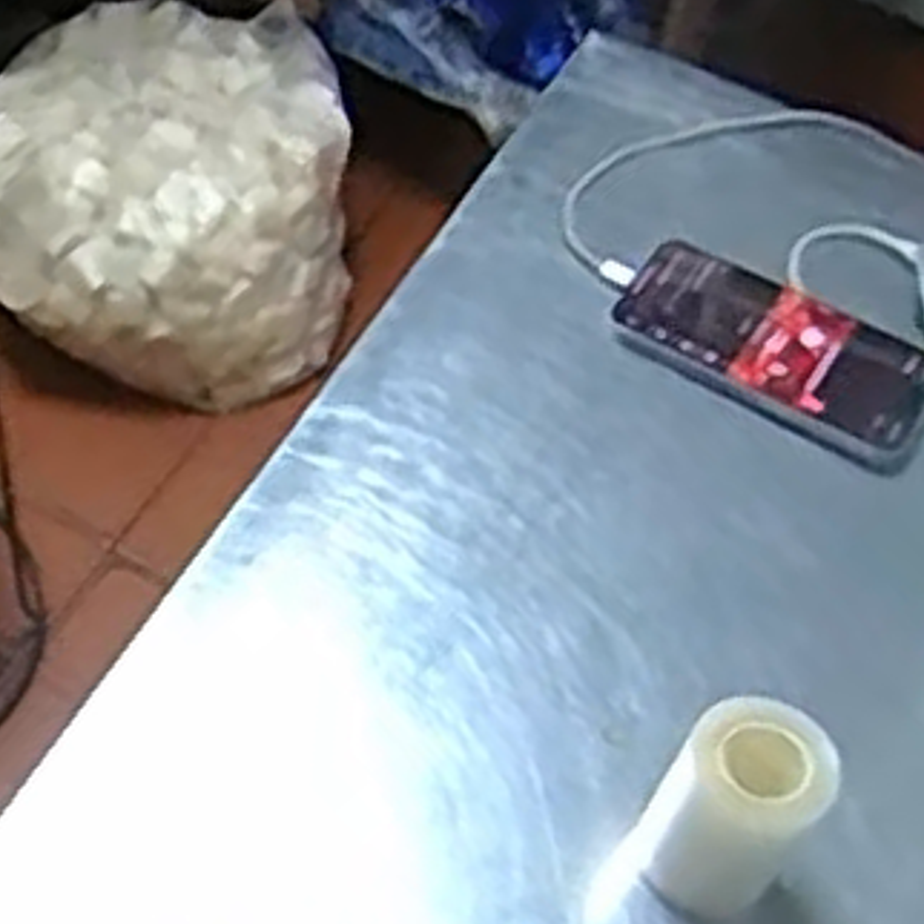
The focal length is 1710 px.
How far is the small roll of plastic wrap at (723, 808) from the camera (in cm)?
62.6
